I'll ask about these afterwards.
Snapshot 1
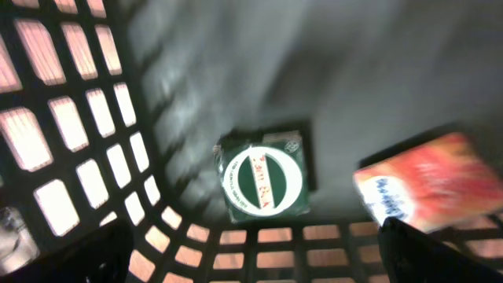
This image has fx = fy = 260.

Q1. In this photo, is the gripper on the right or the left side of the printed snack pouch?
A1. Left

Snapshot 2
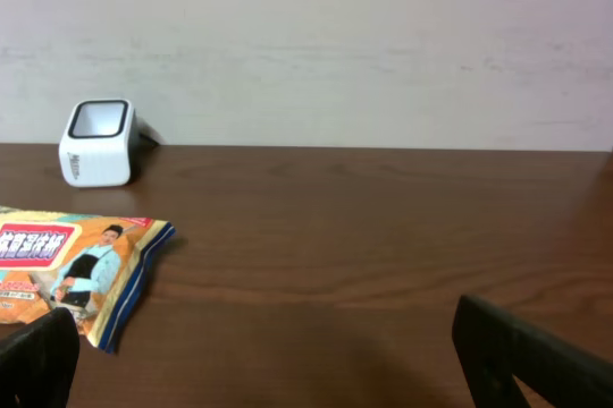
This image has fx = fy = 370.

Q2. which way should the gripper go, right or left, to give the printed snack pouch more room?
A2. Right

